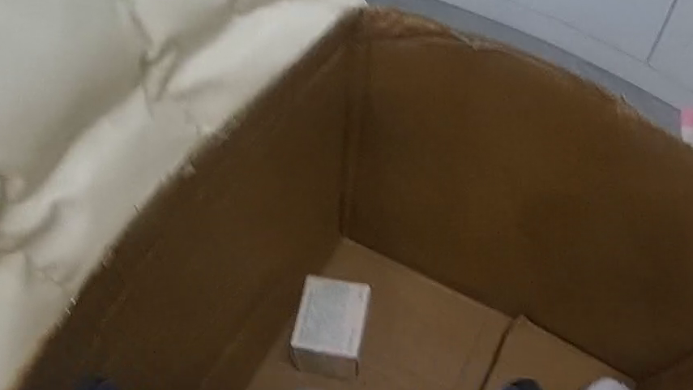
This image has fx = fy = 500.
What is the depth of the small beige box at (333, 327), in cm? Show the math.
Real span ~ 4.3 cm
Opposite edges: (295, 321), (363, 333)
Span in pixels = sqrt((363 - 295)**2 + (333 - 321)**2) = 69 px
Depth = focal length * real span / span in pixels = 500 * 4.3 / 69 = 31.2 cm
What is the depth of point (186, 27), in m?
0.31
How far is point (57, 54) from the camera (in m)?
0.25
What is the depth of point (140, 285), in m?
0.17
